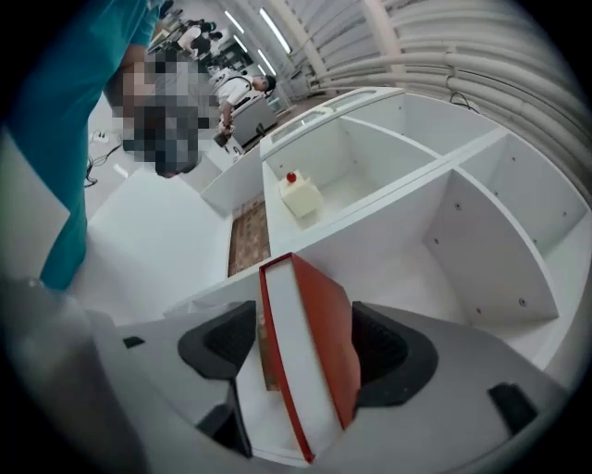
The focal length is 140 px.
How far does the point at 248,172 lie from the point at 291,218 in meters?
0.557

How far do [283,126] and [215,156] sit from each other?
1.010 metres

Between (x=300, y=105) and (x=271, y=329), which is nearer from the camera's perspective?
(x=271, y=329)

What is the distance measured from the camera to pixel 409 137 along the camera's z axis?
456 mm

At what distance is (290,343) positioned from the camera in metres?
0.082

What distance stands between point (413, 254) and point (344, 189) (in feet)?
1.141

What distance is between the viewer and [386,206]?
165 mm

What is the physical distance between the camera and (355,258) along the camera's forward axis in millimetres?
261

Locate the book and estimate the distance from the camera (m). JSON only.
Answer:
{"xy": [314, 342], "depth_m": 0.079}

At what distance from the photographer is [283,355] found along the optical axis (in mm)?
79

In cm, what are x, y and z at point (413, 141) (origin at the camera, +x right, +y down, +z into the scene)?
(22.3, -18.3, 19.6)

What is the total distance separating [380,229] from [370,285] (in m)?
0.200

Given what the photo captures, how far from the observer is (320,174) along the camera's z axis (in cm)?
55.7

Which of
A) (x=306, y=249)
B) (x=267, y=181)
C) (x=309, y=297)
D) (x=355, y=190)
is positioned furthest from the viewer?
(x=355, y=190)

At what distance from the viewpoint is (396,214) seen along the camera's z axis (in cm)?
18.3

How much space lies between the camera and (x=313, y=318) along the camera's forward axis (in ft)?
0.309

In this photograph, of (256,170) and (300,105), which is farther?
(300,105)

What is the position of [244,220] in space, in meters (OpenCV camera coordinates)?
(-0.368, -0.097, 0.921)
